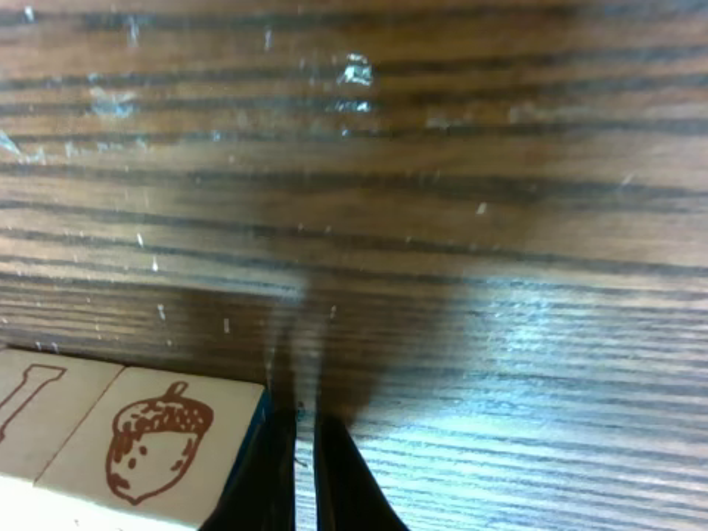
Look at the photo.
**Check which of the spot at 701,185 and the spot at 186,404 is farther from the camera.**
the spot at 186,404

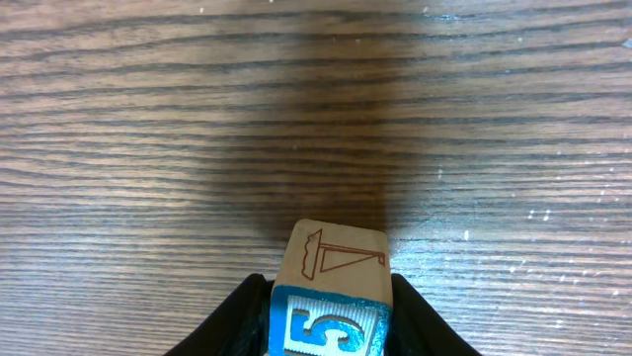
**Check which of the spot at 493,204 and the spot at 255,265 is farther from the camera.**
the spot at 255,265

